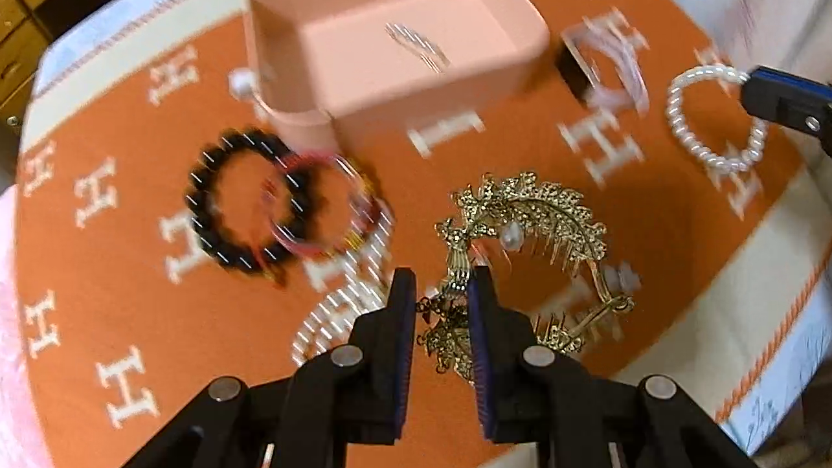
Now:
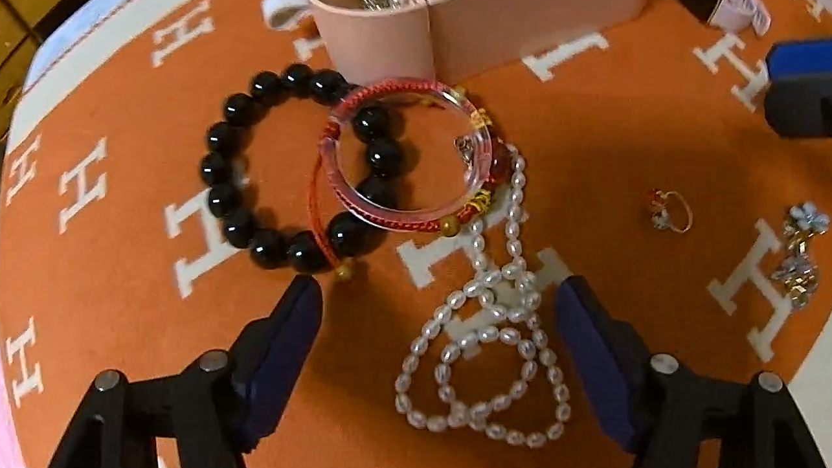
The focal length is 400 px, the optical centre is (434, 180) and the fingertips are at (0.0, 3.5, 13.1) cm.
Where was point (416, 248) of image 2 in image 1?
[315, 265]
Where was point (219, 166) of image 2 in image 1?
[198, 197]
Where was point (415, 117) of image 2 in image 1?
[326, 175]
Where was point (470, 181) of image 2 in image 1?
[354, 226]
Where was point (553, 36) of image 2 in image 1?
[435, 120]
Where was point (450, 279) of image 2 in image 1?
[333, 286]
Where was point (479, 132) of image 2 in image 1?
[364, 195]
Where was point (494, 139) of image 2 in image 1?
[374, 201]
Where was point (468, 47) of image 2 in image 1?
[363, 132]
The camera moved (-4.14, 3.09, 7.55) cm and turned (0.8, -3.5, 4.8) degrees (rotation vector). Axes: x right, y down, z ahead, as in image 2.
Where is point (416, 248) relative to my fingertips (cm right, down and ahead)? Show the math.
Same point in image 1: (315, 265)
Lens distortion: too large to triangulate
Estimated depth ≈ 13.6 cm
Right of the camera = (x - centre x) * depth / focal length = (416 - 434) * 13.6 / 400 = -0.6 cm
Down from the camera = (y - centre y) * depth / focal length = (248 - 180) * 13.6 / 400 = 2.3 cm
Offset = (right, down, depth) - fingertips = (-0.6, 2.3, 13.6) - (0.0, 3.5, 13.1) = (-0.6, -1.2, 0.5) cm
If I closed now, would that point be between the fingertips? maybe
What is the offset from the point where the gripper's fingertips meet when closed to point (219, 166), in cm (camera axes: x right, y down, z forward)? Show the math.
Same point in image 1: (198, 197)
Lens distortion: too large to triangulate
Estimated depth ≈ 14.7 cm
Right of the camera ≈ -8.8 cm
Down from the camera ≈ -0.6 cm
Offset = (right, down, depth) - fingertips = (-8.8, -0.6, 14.7) - (0.0, 3.5, 13.1) = (-8.8, -4.1, 1.6) cm
If I closed now, would that point be between the fingertips? no
